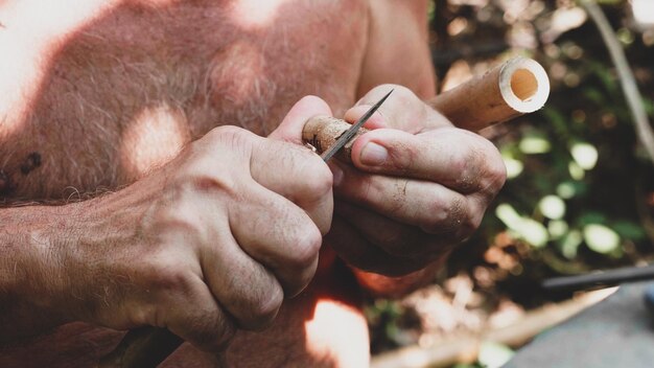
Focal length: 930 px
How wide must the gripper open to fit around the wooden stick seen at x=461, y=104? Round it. 3 cm
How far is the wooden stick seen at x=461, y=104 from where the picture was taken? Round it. 67 cm
